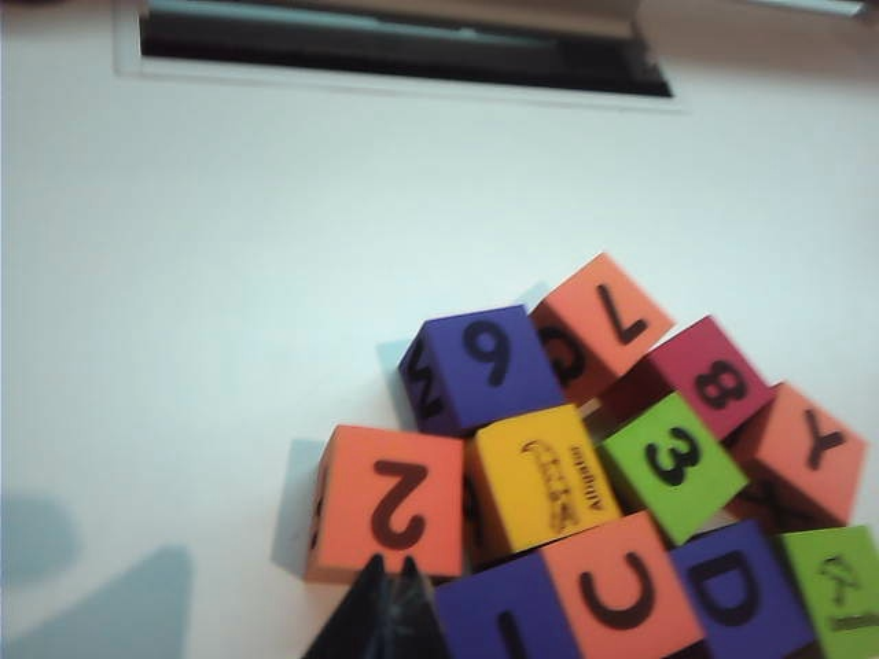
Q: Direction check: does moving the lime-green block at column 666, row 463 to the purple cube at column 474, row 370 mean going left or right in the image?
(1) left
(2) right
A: 1
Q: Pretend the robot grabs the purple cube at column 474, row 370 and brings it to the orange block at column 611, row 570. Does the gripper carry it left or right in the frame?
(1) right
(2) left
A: 1
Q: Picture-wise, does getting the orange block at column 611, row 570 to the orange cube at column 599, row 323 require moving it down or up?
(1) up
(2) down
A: 1
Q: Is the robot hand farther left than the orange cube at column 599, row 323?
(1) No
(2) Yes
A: 2
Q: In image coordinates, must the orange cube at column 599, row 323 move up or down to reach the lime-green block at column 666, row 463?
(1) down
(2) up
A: 1
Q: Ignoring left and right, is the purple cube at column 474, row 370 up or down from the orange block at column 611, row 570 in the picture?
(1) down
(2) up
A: 2
